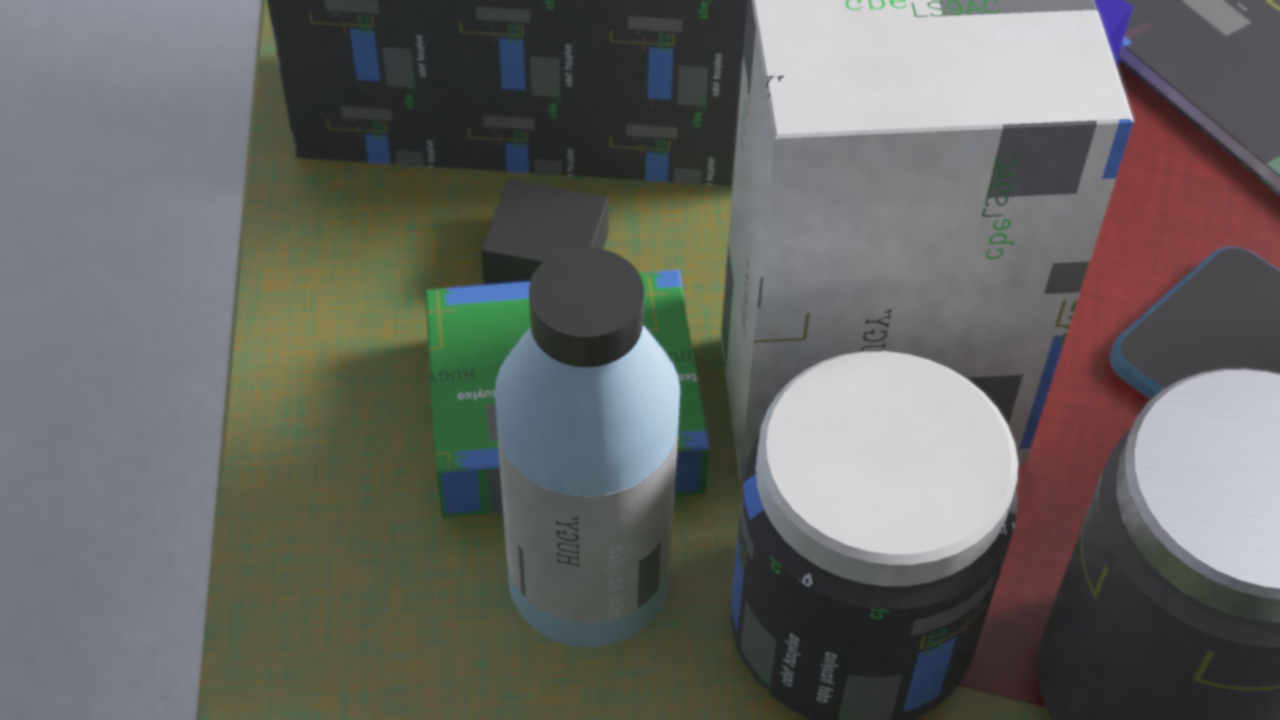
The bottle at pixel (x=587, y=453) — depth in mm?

510 mm

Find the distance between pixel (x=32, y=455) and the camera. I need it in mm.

1415 mm

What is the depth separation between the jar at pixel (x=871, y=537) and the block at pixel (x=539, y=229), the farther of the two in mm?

166 mm

